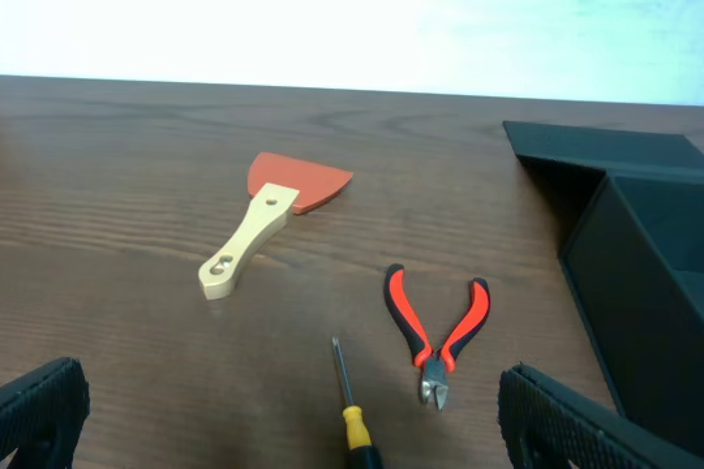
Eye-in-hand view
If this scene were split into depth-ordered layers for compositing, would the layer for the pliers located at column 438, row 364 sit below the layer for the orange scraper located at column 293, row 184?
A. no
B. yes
A

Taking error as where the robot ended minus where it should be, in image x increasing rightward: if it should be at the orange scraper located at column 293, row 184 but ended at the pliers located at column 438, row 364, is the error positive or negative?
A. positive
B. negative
A

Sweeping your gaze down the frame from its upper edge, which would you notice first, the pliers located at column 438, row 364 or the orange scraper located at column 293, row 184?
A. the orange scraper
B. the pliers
A

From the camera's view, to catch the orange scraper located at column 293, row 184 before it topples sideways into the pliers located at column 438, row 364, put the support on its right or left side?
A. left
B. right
B

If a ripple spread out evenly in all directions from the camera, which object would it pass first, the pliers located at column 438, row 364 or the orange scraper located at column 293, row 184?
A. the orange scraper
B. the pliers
B

